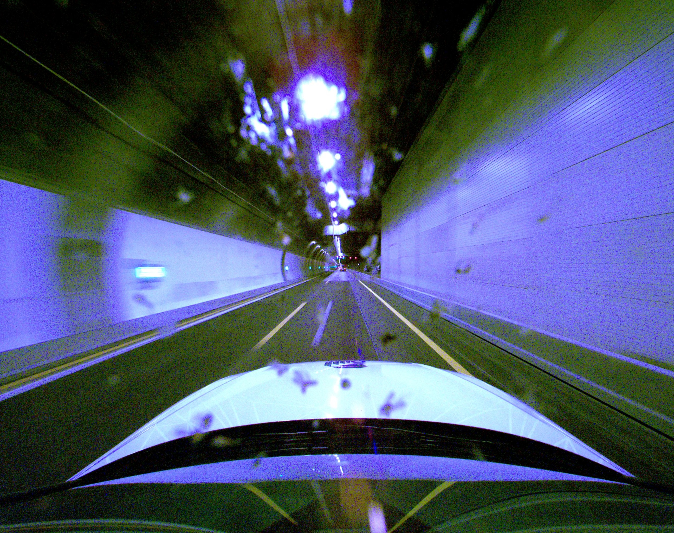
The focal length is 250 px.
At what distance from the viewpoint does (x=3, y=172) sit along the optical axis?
4.41m

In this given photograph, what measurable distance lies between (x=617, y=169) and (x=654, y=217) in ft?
2.68

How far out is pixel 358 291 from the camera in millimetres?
14837

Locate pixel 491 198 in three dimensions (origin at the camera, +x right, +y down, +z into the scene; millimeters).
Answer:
(3760, -1650, 6351)

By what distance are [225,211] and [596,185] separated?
1221 cm

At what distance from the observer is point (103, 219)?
20.9 feet

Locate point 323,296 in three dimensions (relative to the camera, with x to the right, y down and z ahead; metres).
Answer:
(-0.93, 1.58, 12.75)

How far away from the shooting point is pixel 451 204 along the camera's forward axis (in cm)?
873

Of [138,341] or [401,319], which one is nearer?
[138,341]

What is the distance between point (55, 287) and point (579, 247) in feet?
32.8

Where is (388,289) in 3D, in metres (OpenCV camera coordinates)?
(2.97, 1.51, 16.11)

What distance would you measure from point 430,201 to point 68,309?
11.7 m

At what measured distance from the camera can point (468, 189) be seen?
7392 millimetres

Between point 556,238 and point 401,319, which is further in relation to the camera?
point 401,319

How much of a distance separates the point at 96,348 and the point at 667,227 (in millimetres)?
8734

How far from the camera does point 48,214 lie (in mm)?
5195

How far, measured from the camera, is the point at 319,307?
950 centimetres

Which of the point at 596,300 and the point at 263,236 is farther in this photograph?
the point at 263,236

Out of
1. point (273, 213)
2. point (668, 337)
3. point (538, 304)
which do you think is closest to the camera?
point (668, 337)

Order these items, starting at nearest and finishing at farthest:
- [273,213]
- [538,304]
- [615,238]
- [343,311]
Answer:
[615,238], [538,304], [343,311], [273,213]

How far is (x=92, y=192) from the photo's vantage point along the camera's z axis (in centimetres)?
594

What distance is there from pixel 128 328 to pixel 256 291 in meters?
8.84

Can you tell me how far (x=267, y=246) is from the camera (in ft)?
65.1
